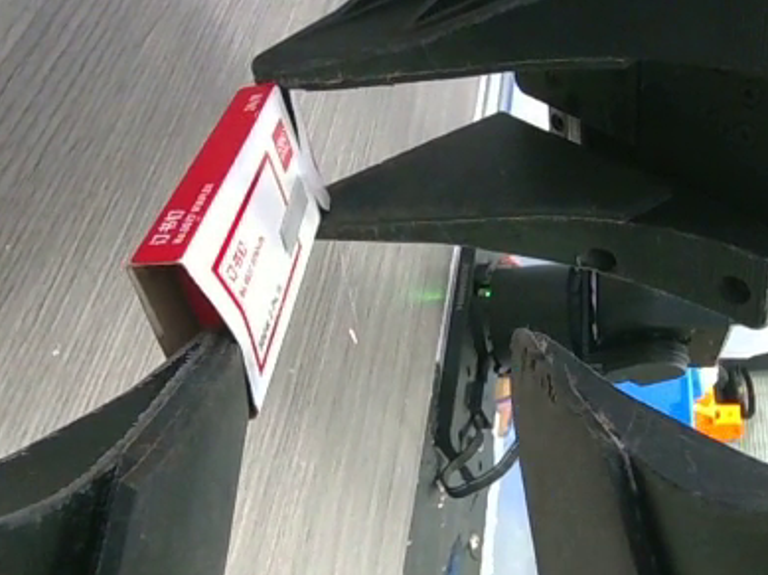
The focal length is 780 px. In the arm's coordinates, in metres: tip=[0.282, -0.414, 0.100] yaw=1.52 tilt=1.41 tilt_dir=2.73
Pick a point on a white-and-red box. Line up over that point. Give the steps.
White-and-red box: pixel (220, 263)
Spot straight below the gripper: (50, 371)
Error right in the image ≈ -0.027 m (measured in the arm's xy plane; from this camera angle, the point appears right of the landing spot)
Error up in the image ≈ 0.011 m
Image right, in the arm's axes = (cos(yaw), sin(yaw)) = (cos(1.52), sin(1.52)) = (0.051, 0.999)
Image up, in the arm's axes = (-sin(yaw), cos(yaw)) = (-0.999, 0.051)
Move = error right × image right + error up × image up = -0.027 × (0.051, 0.999) + 0.011 × (-0.999, 0.051) = (-0.012, -0.026) m
Goal = tip + move = (0.282, -0.414) + (-0.012, -0.026) = (0.270, -0.440) m
Distance to move = √((-0.012)² + (-0.026)²) = 0.029 m
Lined up before the move (within 0.02 m)? 0.029 ≥ 0.02, so no
